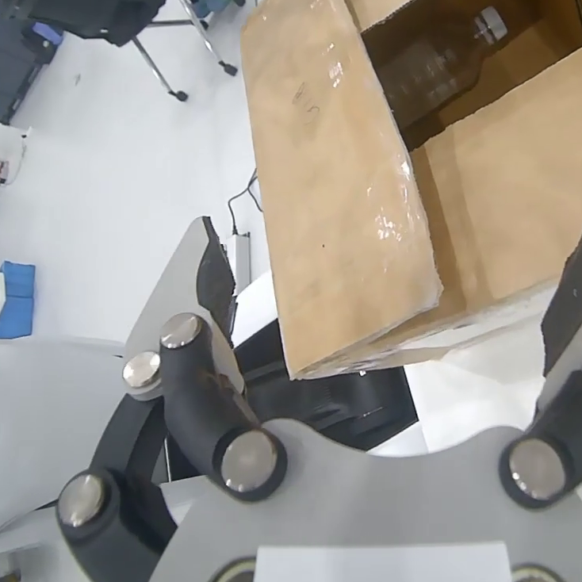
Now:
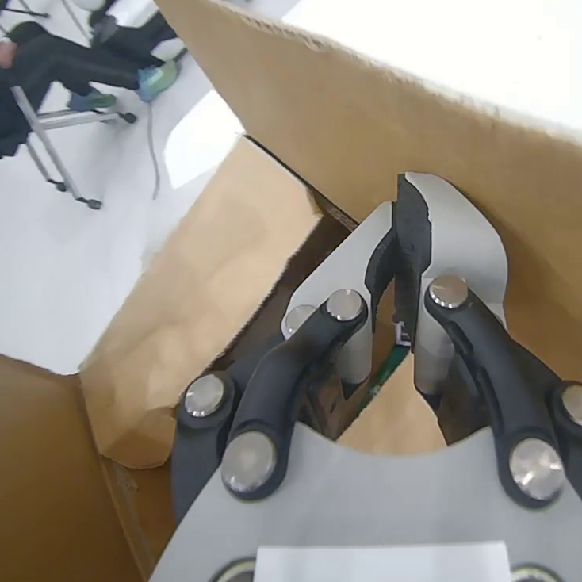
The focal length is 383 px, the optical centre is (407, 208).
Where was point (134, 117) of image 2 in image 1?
[242, 0]
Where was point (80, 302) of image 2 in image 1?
[191, 164]
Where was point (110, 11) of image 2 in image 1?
out of view
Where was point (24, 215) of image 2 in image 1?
[144, 87]
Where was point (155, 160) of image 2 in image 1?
hidden
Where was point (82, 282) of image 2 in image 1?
[193, 147]
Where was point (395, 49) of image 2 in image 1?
out of view
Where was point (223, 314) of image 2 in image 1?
out of view
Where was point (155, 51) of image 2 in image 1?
out of view
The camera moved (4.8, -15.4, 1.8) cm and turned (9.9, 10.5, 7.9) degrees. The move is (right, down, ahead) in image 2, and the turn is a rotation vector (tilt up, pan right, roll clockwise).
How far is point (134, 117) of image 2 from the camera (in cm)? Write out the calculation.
In image 1: (242, 0)
Lens distortion: too large to triangulate
Estimated depth ≈ 187.5 cm
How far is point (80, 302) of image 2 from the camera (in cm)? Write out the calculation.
In image 1: (191, 164)
Lens distortion: too large to triangulate
Estimated depth ≈ 159.6 cm
